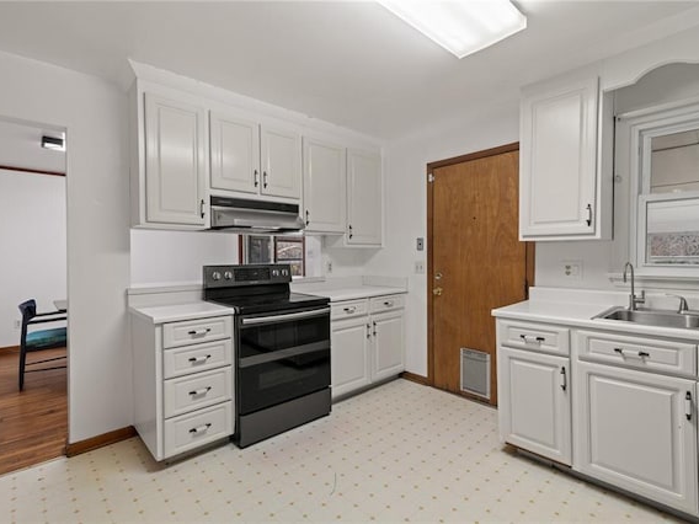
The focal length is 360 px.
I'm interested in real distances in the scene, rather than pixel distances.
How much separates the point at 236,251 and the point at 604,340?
269 centimetres

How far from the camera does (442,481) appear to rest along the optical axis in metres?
1.99

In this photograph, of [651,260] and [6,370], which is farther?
[6,370]

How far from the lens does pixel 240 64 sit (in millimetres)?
2184

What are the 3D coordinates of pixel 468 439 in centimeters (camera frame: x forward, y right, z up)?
(244, 79, -118)

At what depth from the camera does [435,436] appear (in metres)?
2.48

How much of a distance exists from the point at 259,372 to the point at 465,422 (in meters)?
1.54

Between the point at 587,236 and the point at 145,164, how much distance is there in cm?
271

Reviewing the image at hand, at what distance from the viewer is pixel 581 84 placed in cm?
218

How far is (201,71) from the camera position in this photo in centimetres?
226

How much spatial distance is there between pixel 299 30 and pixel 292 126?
110 centimetres

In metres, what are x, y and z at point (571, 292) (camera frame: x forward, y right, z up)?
(2.46, 1.48, -0.20)

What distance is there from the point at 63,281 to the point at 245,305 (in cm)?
411

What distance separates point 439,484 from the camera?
1967 millimetres

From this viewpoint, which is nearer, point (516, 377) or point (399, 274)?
point (516, 377)

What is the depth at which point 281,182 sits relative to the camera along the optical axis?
2858 mm

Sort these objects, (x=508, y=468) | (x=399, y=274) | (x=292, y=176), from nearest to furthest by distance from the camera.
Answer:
1. (x=508, y=468)
2. (x=292, y=176)
3. (x=399, y=274)

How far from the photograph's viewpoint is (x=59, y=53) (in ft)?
6.68

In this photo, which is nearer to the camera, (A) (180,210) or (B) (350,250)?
(A) (180,210)

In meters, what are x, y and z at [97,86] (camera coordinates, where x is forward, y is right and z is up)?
(2.32, -1.62, 1.13)

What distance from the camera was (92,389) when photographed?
2.32m

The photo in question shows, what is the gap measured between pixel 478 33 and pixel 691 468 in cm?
225

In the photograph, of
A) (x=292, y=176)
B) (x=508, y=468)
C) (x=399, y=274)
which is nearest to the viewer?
(x=508, y=468)
